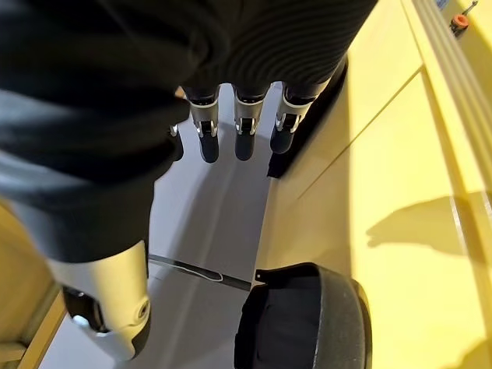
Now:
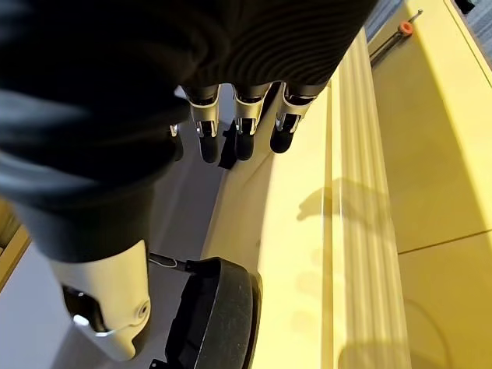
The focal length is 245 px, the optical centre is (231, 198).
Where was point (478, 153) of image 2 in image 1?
out of view
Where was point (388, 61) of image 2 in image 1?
hidden
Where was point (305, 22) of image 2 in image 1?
on the gripper
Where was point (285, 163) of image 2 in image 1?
[370, 157]
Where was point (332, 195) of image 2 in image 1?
[462, 180]
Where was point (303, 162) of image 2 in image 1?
[403, 151]
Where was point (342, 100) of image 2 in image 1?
[447, 79]
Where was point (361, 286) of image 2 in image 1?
out of view
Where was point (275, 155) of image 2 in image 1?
[351, 151]
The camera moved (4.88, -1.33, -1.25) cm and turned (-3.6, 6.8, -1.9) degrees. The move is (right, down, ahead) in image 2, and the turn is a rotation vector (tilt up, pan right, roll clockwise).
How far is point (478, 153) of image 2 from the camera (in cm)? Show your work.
Same point in image 1: out of view, so can't triangulate
Estimated depth ≈ 39.0 cm
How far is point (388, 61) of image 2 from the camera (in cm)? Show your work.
Same point in image 1: hidden, so can't triangulate
Estimated depth ≈ 65.3 cm
